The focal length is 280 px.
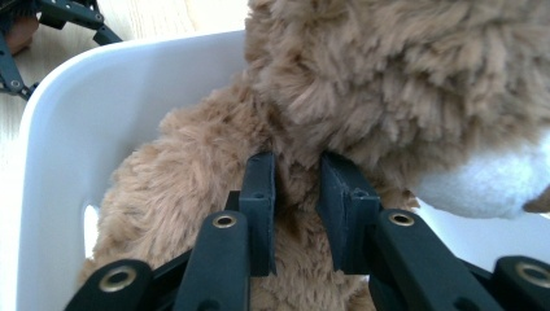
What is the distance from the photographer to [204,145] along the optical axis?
0.325 feet

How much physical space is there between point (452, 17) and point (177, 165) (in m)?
0.091

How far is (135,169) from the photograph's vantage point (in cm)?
9.3

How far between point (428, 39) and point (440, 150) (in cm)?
3.2

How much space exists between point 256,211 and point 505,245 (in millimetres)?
250

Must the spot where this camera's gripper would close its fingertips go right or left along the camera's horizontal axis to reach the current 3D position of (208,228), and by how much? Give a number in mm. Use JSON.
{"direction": "left", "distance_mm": 24}

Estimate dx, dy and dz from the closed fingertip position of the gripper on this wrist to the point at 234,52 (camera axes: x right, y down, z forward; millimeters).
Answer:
(-30, -61, 37)

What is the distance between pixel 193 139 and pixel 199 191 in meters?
0.019

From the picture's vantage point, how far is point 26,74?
270 millimetres

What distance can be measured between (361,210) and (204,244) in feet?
0.129

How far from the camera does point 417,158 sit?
0.077 m

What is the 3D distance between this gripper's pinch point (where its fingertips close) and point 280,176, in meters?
0.019

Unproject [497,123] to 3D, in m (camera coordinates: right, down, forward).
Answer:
(0.063, -0.009, 0.079)

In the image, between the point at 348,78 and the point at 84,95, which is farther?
the point at 84,95

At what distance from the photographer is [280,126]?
3.59 inches

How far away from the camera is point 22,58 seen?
0.276m

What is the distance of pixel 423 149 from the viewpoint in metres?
0.074

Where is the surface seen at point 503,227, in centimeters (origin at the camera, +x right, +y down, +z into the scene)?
(18.4, 5.8, 22.4)

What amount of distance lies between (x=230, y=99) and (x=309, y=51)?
4.7 centimetres

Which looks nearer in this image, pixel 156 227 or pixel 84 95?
pixel 156 227

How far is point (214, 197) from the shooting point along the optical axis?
0.091 metres

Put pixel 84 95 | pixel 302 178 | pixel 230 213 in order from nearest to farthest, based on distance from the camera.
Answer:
pixel 230 213 → pixel 302 178 → pixel 84 95

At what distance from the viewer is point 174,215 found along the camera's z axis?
88 millimetres

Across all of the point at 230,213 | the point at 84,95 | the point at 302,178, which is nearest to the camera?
the point at 230,213

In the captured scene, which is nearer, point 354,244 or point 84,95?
point 354,244

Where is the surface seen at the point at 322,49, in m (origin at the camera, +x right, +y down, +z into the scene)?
(0.013, -0.028, 0.075)

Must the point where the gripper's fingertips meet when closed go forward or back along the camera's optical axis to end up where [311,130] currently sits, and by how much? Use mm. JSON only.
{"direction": "back", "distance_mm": 27}
